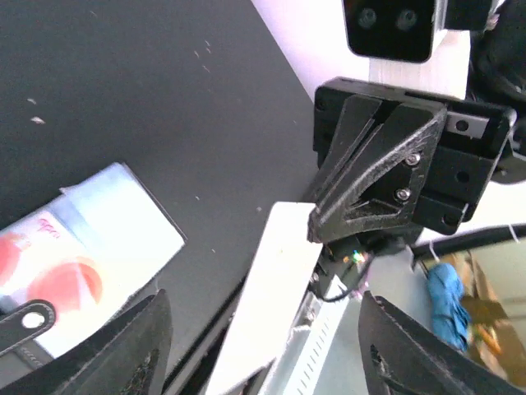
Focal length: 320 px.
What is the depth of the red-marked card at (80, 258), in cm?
23.8
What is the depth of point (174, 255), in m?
0.313
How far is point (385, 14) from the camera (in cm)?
14.2
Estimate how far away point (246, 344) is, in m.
0.131
